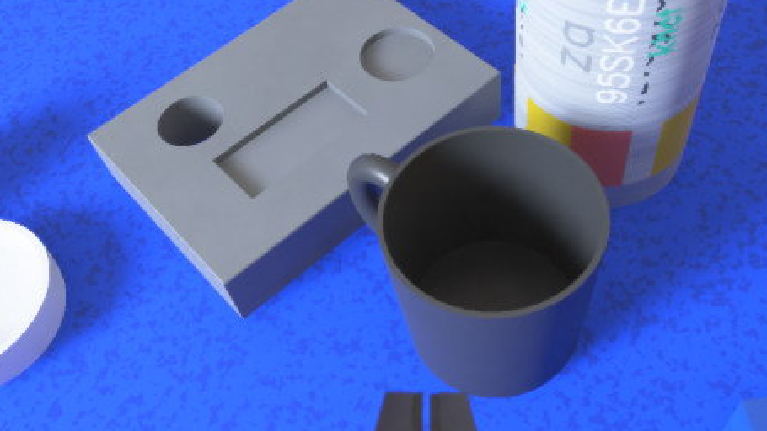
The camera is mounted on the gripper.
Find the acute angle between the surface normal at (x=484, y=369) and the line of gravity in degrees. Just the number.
87
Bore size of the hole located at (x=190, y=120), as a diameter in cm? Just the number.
3
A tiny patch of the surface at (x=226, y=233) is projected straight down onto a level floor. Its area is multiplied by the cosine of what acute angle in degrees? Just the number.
0
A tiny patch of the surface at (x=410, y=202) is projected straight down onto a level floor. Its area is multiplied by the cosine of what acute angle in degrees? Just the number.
87
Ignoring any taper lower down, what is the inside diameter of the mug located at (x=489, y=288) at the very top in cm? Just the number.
7
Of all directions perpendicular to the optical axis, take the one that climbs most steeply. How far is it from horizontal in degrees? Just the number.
35
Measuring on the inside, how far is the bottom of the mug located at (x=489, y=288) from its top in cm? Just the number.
6
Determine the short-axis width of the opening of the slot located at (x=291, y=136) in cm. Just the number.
3
